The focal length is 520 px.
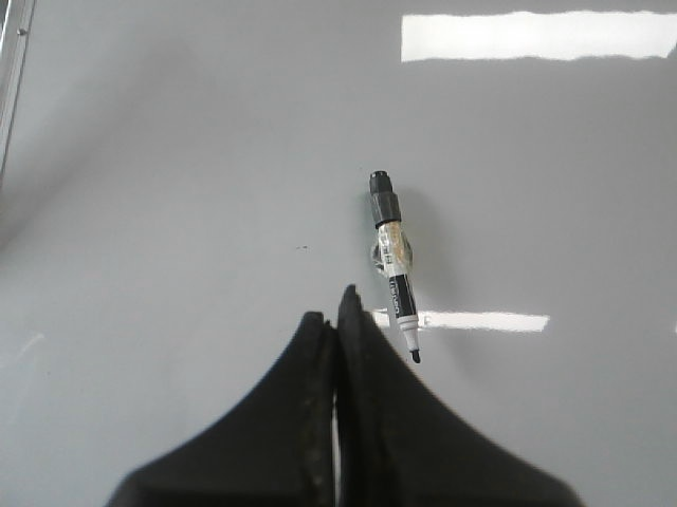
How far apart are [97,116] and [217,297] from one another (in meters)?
0.172

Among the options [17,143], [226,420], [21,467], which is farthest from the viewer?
[17,143]

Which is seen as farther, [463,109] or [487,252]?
[463,109]

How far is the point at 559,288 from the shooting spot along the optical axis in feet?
1.246

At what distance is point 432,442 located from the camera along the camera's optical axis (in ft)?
0.227

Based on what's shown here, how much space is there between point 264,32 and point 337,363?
37.3 cm

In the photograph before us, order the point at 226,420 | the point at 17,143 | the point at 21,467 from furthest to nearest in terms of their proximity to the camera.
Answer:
1. the point at 17,143
2. the point at 21,467
3. the point at 226,420

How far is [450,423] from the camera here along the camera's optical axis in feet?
0.248

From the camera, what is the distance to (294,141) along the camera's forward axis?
1.332 ft

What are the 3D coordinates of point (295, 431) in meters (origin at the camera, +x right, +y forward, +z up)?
(-0.006, 0.070, -0.027)

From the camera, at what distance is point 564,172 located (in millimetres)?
402

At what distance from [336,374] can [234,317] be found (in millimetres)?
274

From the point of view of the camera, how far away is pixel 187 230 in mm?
387

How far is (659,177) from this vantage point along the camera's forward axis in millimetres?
402

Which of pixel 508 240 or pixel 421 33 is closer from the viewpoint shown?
pixel 508 240

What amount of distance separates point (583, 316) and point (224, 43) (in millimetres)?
346

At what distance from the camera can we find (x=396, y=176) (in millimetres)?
400

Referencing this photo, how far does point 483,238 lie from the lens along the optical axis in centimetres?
38.9

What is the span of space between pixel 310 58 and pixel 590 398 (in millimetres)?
329

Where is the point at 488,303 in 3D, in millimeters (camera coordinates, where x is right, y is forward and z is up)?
(108, 377, -53)

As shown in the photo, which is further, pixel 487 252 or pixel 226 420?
pixel 487 252

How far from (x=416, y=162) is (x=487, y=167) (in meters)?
0.055

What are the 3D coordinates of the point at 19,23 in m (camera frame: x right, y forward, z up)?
(-0.255, 0.415, 0.164)
